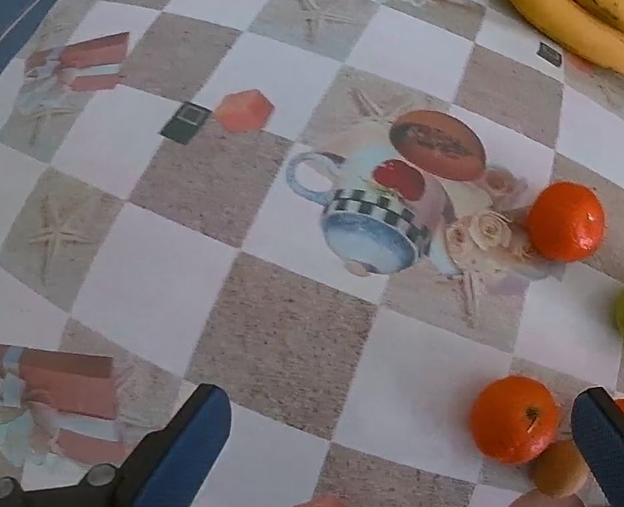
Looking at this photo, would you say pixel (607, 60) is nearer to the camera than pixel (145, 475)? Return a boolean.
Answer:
False
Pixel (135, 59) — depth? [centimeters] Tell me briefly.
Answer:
22.2 centimetres, roughly.
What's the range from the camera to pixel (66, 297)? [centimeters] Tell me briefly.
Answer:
Pixel (66, 297) sits about 17.5 centimetres away.
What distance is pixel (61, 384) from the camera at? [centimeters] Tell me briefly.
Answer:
It's roughly 16.1 centimetres from the lens.
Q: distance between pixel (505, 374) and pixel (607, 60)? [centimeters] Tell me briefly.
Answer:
My estimate is 24.5 centimetres.
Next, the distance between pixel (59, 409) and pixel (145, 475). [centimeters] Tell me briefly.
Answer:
It's about 12.5 centimetres.
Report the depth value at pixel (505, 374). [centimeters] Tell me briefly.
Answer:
Looks like 16.6 centimetres.
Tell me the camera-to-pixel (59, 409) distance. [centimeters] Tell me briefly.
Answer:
I'd say 15.7 centimetres.
